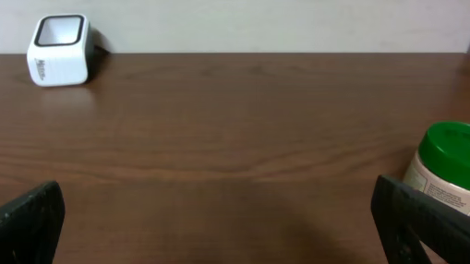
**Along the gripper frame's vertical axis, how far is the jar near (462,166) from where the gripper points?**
down by 7.0 cm

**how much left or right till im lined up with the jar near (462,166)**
right by 18.6 cm

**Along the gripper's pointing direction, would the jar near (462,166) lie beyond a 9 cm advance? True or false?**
true

